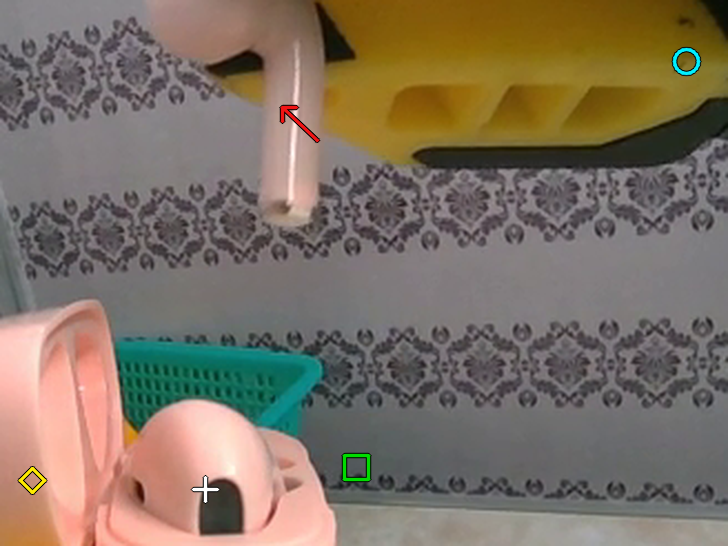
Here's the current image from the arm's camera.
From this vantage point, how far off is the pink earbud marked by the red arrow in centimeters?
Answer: 9.0 cm
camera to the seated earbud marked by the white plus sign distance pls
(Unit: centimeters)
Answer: 6.6 cm
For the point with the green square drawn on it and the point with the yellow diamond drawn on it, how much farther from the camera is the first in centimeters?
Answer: 68.2 cm
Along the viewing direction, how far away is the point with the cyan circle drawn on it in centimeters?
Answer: 10.7 cm
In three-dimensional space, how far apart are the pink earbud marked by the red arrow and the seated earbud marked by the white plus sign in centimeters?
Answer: 4.1 cm
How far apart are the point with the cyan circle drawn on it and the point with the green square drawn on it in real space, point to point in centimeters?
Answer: 67.2 cm
